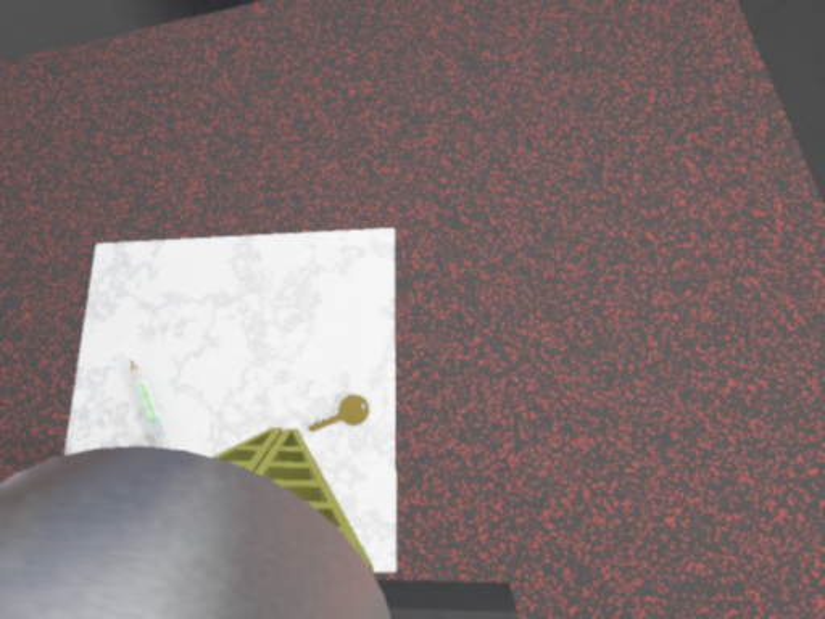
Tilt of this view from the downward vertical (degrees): 14 degrees
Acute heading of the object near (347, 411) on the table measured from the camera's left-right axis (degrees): 38 degrees
